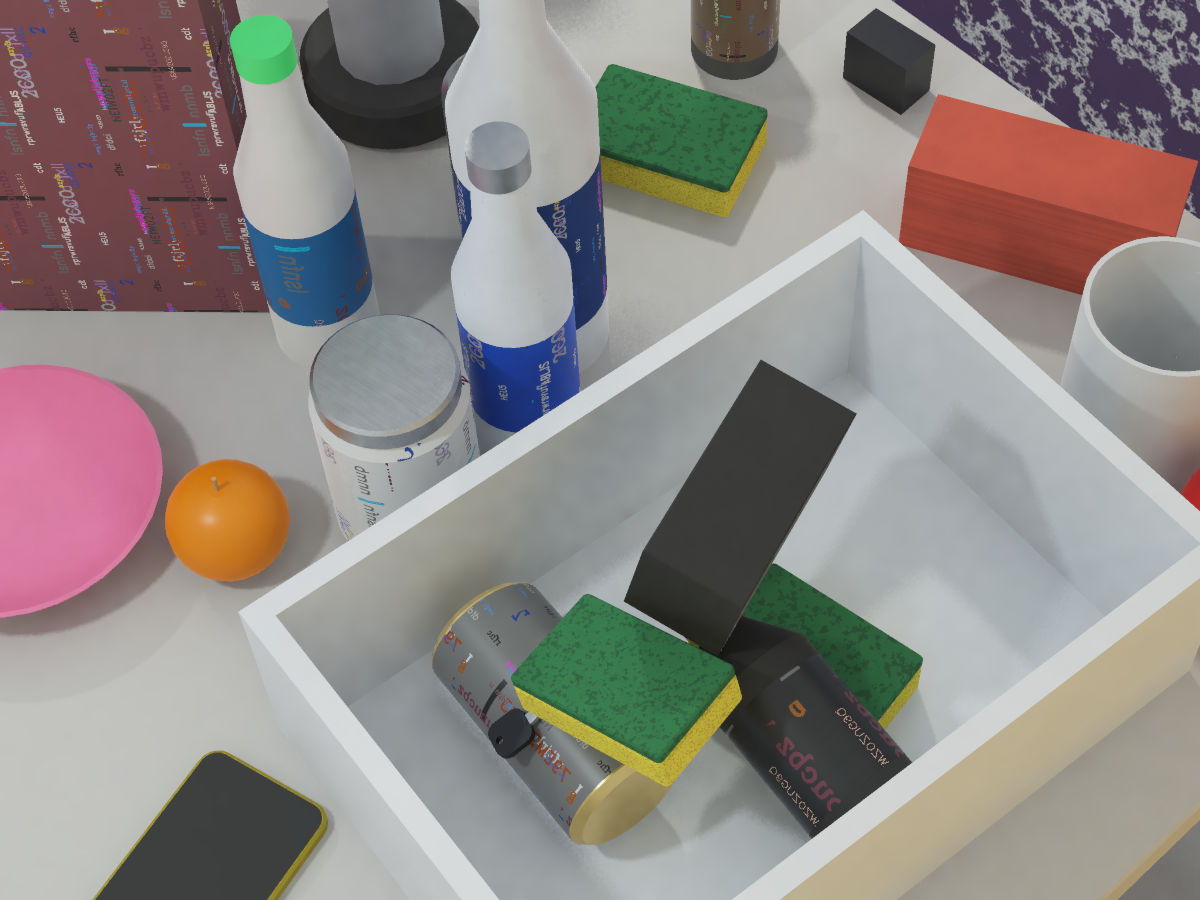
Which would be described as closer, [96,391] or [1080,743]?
[1080,743]

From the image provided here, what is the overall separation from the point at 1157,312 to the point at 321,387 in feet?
1.459

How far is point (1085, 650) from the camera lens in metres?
0.951

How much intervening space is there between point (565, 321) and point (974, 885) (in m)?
0.340

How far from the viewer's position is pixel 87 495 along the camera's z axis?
1156 mm

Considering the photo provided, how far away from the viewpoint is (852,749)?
97.2cm

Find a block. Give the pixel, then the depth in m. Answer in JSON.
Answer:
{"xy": [888, 61], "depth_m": 1.268}

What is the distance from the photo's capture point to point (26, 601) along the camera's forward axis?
3.636 feet

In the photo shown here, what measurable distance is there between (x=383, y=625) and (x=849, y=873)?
0.864ft

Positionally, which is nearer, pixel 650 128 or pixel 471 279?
pixel 471 279

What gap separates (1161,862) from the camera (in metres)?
1.705

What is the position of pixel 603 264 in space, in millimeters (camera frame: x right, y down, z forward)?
(2, -100, 1150)

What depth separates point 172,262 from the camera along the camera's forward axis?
3.905ft

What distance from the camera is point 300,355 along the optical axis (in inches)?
47.08

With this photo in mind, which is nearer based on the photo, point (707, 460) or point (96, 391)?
point (707, 460)

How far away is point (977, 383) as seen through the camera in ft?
3.514

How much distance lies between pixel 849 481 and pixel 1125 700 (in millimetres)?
194

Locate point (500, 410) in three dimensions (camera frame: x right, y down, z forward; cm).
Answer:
(-5.2, -2.1, 111.1)
